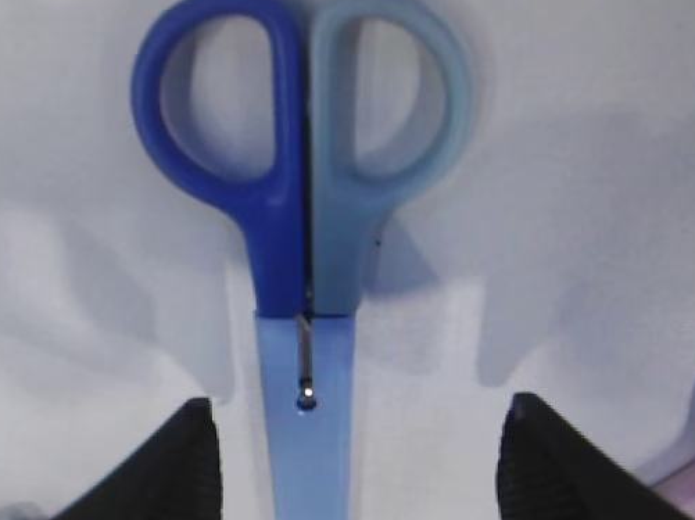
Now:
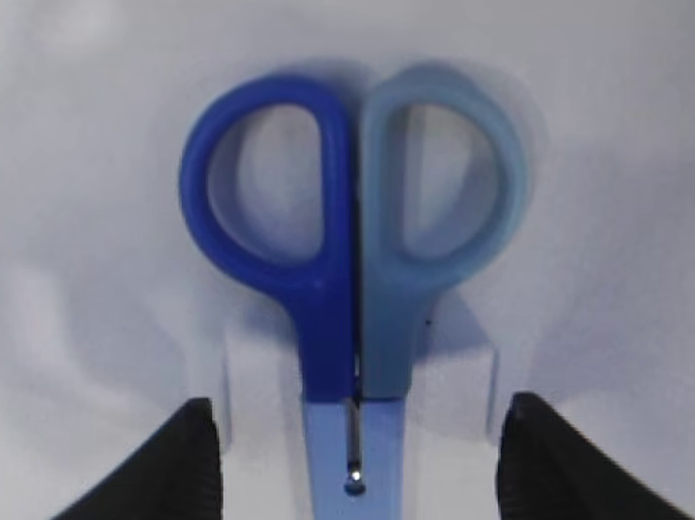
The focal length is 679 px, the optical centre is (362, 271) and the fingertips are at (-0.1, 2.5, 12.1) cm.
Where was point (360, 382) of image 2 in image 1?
[311, 299]
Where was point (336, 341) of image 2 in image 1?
[288, 258]
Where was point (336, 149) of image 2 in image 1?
[287, 63]
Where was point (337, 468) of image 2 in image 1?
[290, 383]
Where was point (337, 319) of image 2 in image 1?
[289, 235]
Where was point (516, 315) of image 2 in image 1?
[461, 237]
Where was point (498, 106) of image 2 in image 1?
[447, 25]
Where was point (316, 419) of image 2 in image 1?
[269, 335]
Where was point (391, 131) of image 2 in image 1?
[341, 46]
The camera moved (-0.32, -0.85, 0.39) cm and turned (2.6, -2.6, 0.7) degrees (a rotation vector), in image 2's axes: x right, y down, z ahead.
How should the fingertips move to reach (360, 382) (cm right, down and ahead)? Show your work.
Match in image 1: (311, 299)
Lens distortion: small
Corrected for the turn = (311, 299) rotated by (-2.6, 2.6, -0.7) degrees = (342, 330)
Disparity in y = 330 - 382 = -52 px
Pixels from centre = 330 - 271 = 59 px
Depth = (focal length × move down - pixels from centre × move ahead) / disparity = (679 × (-0.85) - 59 × 0.39) / (-52) = (-577.15 - 23.01) / (-52) = -600.16 / (-52) = 11.5 cm
Right of the camera = (x - centre x) × depth / focal length = (360 - 362) × 11.5 / 679 = 0.0 cm
Down from the camera = (y - centre y) × depth / focal length = (382 - 271) × 11.5 / 679 = 1.9 cm
Offset = (right, down, depth) - fingertips = (0.0, 1.9, 11.5) - (-0.1, 2.5, 12.1) = (0.1, -0.6, -0.6) cm
If I closed now, would that point be between the fingertips? yes
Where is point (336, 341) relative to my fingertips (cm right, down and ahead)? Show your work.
Match in image 1: (288, 258)
Lens distortion: small
Corrected for the turn = (288, 258) rotated by (-2.6, 2.6, -0.7) degrees = (319, 290)
Disparity in y = 290 - 341 = -51 px
Pixels from centre = 290 - 271 = 19 px
Depth = (focal length × move down - pixels from centre × move ahead) / disparity = (679 × (-0.85) - 19 × 0.39) / (-51) = (-577.15 - 7.41) / (-51) = -584.56 / (-51) = 11.5 cm
Right of the camera = (x - centre x) × depth / focal length = (336 - 362) × 11.5 / 679 = -0.4 cm
Down from the camera = (y - centre y) × depth / focal length = (341 - 271) × 11.5 / 679 = 1.2 cm
Offset = (right, down, depth) - fingertips = (-0.4, 1.2, 11.5) - (-0.1, 2.5, 12.1) = (-0.3, -1.3, -0.6) cm
If I closed now, would that point be between the fingertips? maybe
